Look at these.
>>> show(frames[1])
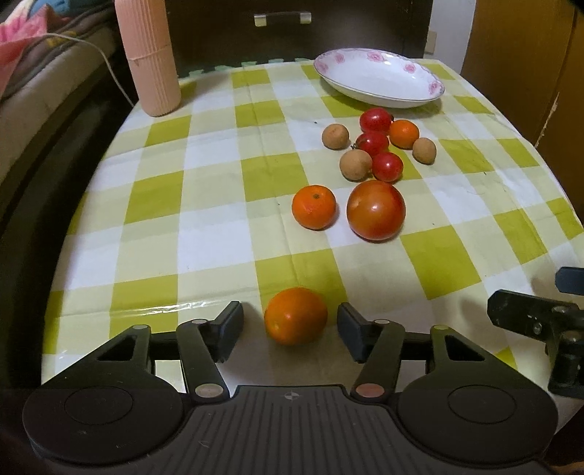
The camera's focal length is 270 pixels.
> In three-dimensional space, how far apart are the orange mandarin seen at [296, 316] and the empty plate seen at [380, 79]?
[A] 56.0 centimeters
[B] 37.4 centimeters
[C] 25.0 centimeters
B
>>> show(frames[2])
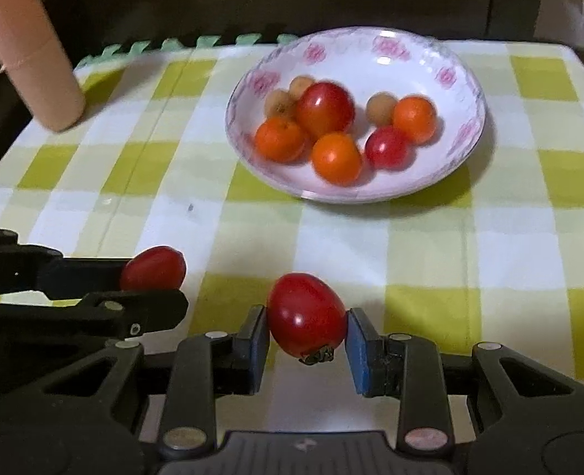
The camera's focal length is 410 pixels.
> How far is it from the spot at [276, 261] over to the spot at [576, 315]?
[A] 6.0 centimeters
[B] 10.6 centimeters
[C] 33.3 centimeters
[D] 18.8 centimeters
D
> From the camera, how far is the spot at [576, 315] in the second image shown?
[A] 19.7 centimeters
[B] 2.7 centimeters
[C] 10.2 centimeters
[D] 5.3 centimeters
A
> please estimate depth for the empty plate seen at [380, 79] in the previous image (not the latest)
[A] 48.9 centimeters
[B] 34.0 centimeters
B
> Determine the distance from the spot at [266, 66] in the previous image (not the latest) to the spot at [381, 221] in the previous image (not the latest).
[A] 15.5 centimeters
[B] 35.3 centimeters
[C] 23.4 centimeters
B
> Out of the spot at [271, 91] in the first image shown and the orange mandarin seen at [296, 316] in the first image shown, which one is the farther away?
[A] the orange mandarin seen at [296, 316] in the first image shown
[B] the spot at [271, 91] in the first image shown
B
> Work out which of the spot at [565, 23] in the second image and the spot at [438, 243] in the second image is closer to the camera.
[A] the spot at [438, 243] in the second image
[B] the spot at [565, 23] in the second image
A
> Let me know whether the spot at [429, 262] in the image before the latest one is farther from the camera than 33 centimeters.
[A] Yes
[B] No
B
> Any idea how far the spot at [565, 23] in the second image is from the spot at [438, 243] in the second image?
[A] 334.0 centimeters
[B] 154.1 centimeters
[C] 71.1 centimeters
C
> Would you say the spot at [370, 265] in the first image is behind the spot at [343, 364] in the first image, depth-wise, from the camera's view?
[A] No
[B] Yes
B
